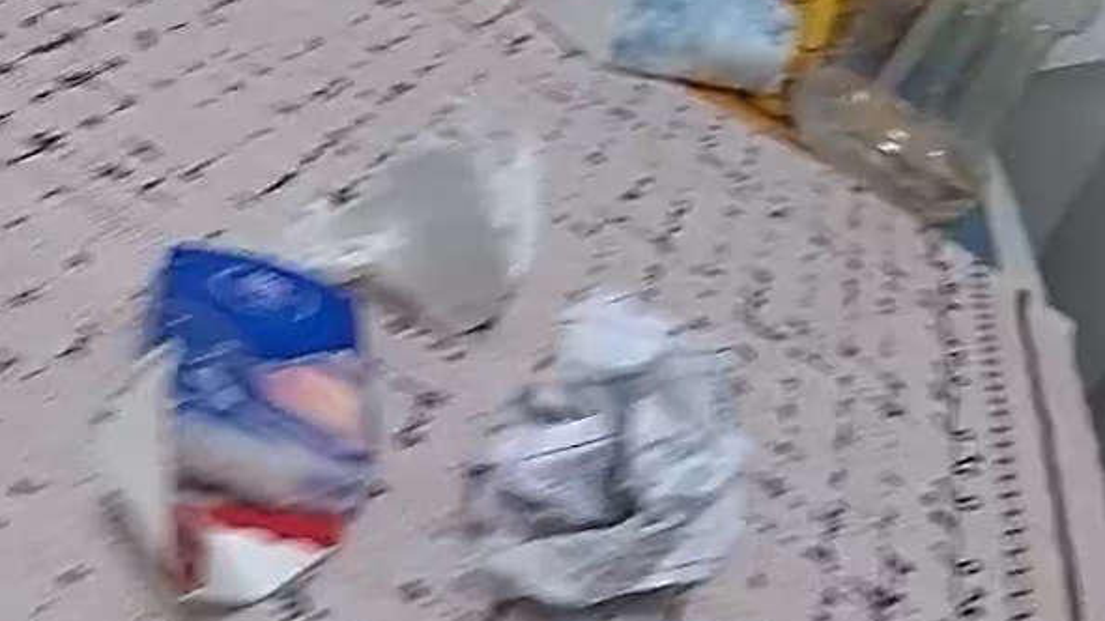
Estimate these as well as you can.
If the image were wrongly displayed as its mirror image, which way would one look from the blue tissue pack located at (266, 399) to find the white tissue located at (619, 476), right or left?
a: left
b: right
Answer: a: left
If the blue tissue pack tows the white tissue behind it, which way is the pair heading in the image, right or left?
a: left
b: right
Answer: a: left
